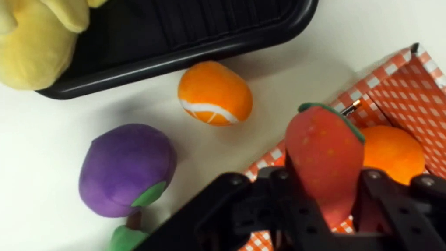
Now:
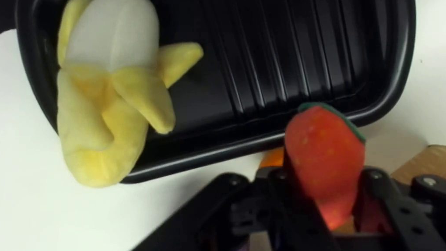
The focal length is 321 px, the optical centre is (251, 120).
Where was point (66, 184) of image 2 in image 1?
[10, 108]
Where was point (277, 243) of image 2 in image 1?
on the gripper
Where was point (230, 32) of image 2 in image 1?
out of view
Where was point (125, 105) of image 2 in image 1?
[42, 8]
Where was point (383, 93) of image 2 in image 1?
[298, 9]
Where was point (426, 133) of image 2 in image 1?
[350, 61]
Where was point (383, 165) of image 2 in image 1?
[313, 95]
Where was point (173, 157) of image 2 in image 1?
[101, 74]
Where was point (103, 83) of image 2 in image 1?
out of view
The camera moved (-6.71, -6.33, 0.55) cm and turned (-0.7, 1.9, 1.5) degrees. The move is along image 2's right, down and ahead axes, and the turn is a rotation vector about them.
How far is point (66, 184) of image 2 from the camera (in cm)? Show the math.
Same point in image 1: (10, 108)
Lens distortion: small
Corrected for the turn = (10, 108) rotated by (0.7, -1.9, -1.5) degrees = (-7, 110)
Disparity in y = 110 - 184 = -74 px
Pixels from centre = 110 - 120 = -10 px
Depth = (focal length * move down - pixels from centre * move ahead) / disparity = (321 * (-6.33) - (-10) * 0.55) / (-74) = (-2031.93 - (-5.5)) / (-74) = -2026.43 / (-74) = 27.4 cm
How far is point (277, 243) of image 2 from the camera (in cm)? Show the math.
Same point in image 1: it moves with the camera, so can't triangulate
Depth ≈ 10.2 cm
